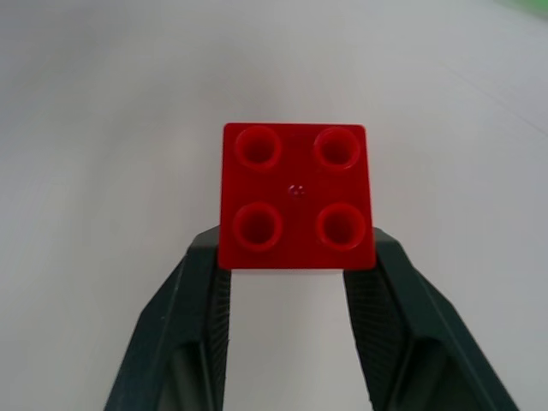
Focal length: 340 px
Tell me if pixel [361, 263] is nearer to the camera than 88 millimetres.
Answer:
yes
Give the depth of pixel [521, 116] relative to the camera. No need to be exact. Tell me briefly.
Answer:
That's 246 millimetres.
Along the viewing direction, how far away is pixel [343, 142]? No need to be exact. Tell me briefly.
Answer:
Approximately 75 millimetres.
Depth of pixel [172, 319] from the viewer? No need to be exact. Tell me briefly.
Answer:
Roughly 60 millimetres from the viewpoint.
What distance is pixel [179, 300] from the camera at? No need to be exact. Tell me briefly.
Answer:
Around 62 millimetres.
